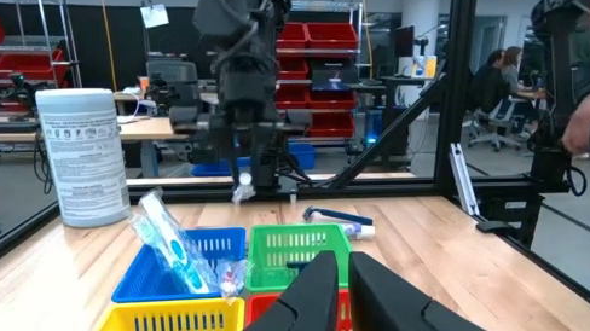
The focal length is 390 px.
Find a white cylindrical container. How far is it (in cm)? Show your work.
Location: (77, 110)
Endpoints: (73, 90), (96, 226)
Size in the image = sqrt((96 - 73)^2 + (226 - 90)^2) = 138 px
Real size ≈ 21.1 cm
Distance = focal length * real size / size in the image = 390 * 21.1 / 138 = 59.6 cm
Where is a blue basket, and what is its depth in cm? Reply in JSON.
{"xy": [148, 285], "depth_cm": 38.8}
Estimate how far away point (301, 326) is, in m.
0.065
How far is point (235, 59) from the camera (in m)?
0.467
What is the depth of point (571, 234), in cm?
267.4
